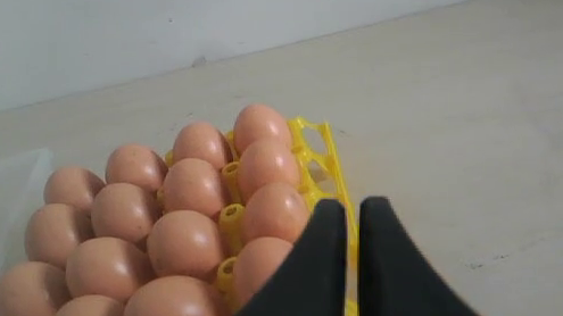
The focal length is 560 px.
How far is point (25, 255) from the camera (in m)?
0.40
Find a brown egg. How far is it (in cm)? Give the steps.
Location: (188, 241)
Edge pixels: (147, 241), (221, 247)
Span in pixels = √((221 - 147)² + (247 - 241)²) = 74 px
Physical span ≈ 4.4 cm
Depth = focal length × physical span / span in pixels = 560 × 4.4 / 74 = 33.3 cm
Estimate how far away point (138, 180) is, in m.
0.41
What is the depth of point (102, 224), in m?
0.37
